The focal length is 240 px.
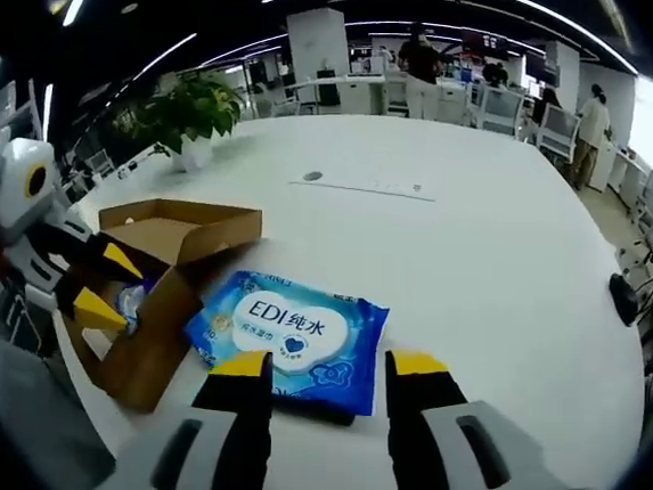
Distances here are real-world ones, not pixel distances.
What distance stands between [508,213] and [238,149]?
0.769 meters

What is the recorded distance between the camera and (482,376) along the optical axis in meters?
0.171

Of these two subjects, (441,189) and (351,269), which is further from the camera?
(441,189)

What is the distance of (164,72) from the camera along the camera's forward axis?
13.101ft

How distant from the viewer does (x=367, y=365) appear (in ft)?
0.540

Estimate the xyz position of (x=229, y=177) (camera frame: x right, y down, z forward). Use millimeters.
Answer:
(-244, -171, 556)

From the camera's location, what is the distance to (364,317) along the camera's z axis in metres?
0.199

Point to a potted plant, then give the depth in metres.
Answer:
(184,109), 0.506 metres

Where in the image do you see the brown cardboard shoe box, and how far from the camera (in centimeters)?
(158, 290), 18.6 centimeters

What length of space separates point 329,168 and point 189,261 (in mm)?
377

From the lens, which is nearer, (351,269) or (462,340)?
(462,340)

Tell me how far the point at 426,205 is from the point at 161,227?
0.459 meters

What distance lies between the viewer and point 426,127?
28.12 inches

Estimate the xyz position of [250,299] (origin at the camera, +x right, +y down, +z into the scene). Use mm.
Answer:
(-76, 54, 228)

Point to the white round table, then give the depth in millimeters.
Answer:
[486,241], 300 millimeters

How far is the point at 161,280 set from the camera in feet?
0.619

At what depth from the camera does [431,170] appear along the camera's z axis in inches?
18.37

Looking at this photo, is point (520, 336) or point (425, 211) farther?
point (425, 211)

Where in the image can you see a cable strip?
[366, 190]

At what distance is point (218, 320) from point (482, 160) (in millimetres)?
660

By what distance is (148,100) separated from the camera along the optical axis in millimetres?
441
